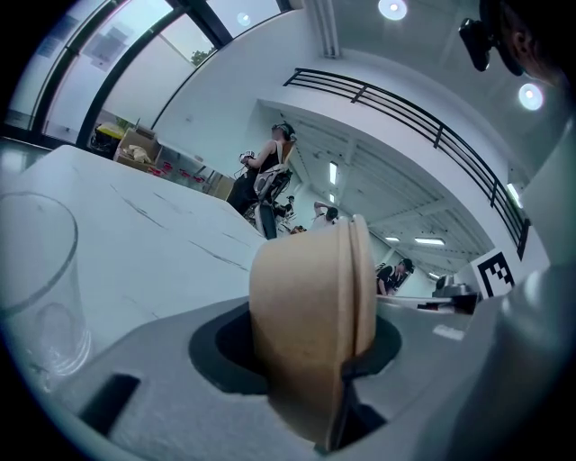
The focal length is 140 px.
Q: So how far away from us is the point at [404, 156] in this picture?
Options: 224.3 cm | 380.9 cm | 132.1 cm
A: 132.1 cm
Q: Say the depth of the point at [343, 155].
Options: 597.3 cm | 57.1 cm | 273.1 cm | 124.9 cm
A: 273.1 cm
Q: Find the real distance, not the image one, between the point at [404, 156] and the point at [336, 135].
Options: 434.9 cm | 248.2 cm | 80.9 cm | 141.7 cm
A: 141.7 cm
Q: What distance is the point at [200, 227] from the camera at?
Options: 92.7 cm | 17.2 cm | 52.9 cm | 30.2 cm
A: 30.2 cm
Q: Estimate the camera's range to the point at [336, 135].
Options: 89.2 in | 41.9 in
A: 89.2 in
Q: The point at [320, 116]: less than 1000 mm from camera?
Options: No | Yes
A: No
